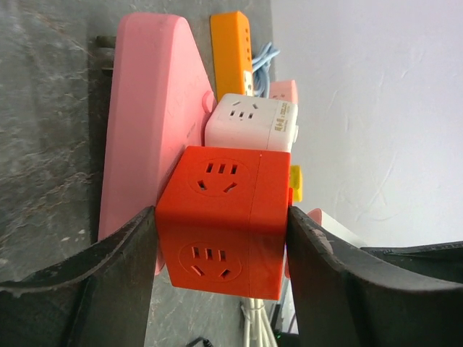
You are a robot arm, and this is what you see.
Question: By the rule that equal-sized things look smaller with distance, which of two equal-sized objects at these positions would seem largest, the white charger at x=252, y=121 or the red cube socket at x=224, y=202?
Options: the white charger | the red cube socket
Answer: the red cube socket

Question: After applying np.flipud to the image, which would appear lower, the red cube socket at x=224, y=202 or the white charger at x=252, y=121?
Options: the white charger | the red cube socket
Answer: the white charger

